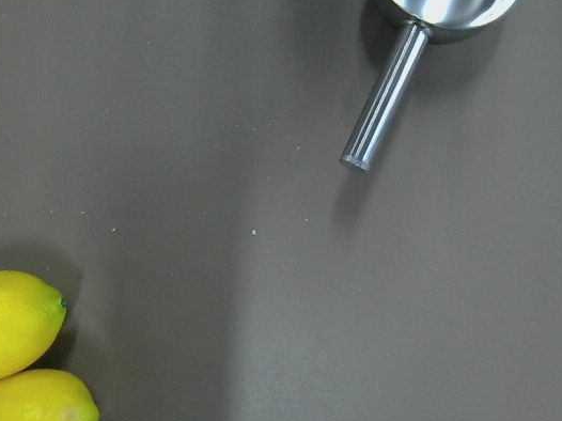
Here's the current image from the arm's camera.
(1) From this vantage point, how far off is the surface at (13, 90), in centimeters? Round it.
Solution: 35
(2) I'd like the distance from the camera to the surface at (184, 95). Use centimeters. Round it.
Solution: 34
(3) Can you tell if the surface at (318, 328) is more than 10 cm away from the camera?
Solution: yes
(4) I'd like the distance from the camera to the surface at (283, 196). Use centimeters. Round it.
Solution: 34
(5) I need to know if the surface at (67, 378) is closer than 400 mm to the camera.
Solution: yes
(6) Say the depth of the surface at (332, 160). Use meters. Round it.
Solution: 0.34
